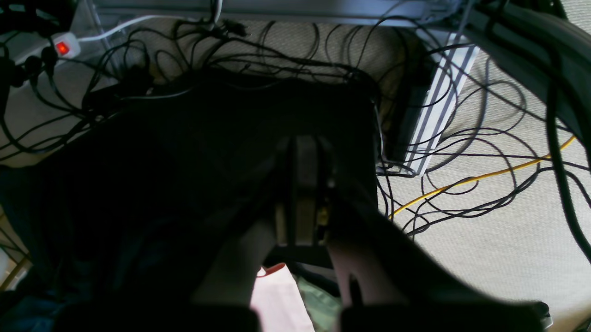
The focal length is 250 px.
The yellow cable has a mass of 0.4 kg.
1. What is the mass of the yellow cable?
The yellow cable has a mass of 0.4 kg.
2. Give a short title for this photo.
Tangled cables around a dark panel
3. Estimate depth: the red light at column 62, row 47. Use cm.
About 52.2 centimetres.
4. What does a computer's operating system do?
It manages the computer's hardware and lets other programs run on it.
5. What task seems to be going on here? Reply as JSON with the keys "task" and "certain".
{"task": "unclear; possibly reaching into an area of tangled cables", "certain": false}
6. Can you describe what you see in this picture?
Many thin, mostly black cables lie tangled on a pale textured surface around a large dark area, with metal rails nearby and your dark gripper at the bottom.
